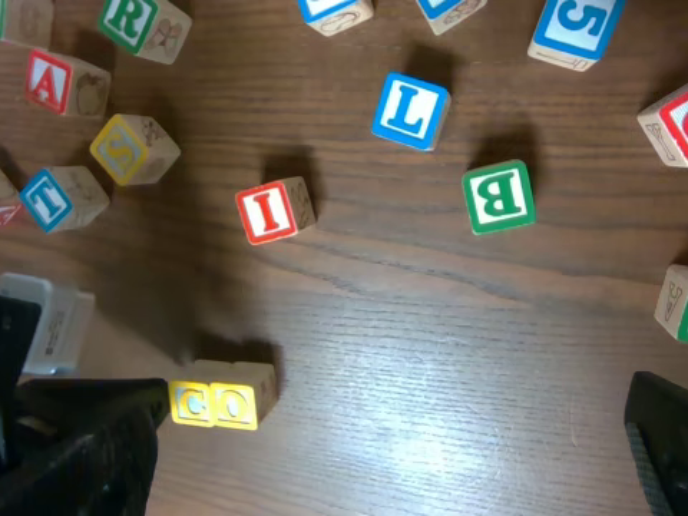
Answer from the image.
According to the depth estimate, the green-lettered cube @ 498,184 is 21.8 cm from the camera.
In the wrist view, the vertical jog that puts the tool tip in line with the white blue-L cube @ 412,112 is 4.1 cm up.
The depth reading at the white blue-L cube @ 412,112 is 22.1 cm.
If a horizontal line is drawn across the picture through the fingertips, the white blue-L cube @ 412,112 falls above it.
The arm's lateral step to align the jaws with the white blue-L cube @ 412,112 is 1.7 cm right.
